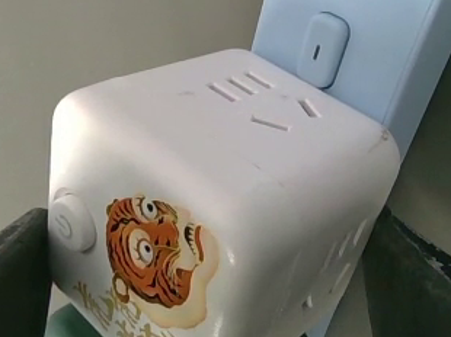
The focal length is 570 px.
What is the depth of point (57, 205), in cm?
12.2
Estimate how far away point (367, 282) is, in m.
0.139
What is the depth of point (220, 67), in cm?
13.3
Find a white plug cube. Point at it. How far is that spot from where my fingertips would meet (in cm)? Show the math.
Where the fingertips would meet: at (213, 221), depth ~ 14.9 cm
White plug cube: at (220, 191), depth ~ 9.7 cm
Ahead = object depth - fingertip depth = 9.7 - 14.9 = -5.2 cm
Right of the fingertips ~ 0.2 cm
Down from the fingertips ~ -1.2 cm
Distance = sqrt(ahead**2 + right**2 + down**2) = sqrt((-5.2)**2 + 0.2**2 + (-1.2)**2) = 5.3 cm
